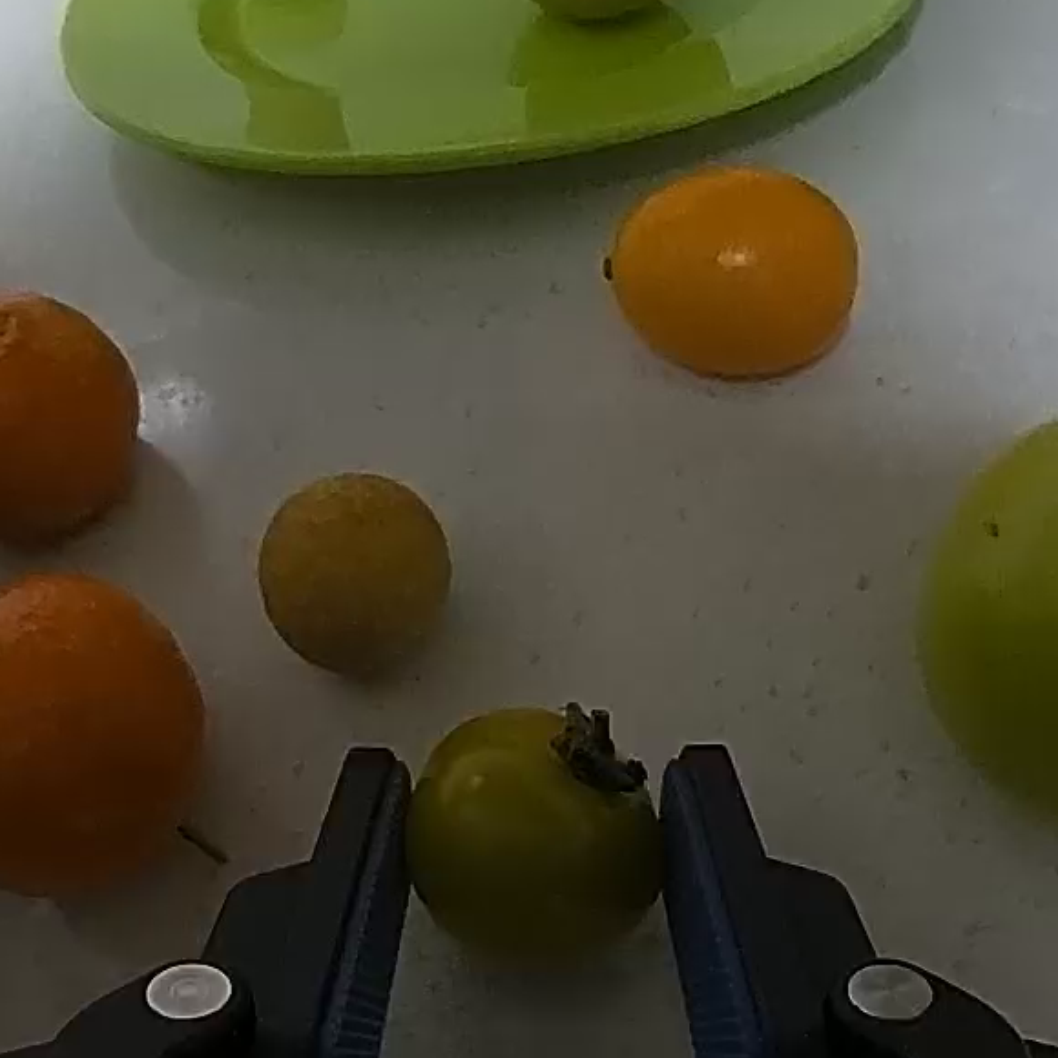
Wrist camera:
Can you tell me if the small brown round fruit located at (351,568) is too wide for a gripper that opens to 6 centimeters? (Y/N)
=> N
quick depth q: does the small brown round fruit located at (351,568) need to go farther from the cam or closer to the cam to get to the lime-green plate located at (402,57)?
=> farther
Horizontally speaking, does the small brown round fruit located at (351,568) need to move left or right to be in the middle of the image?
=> right
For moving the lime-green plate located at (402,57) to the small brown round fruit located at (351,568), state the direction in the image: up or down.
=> down
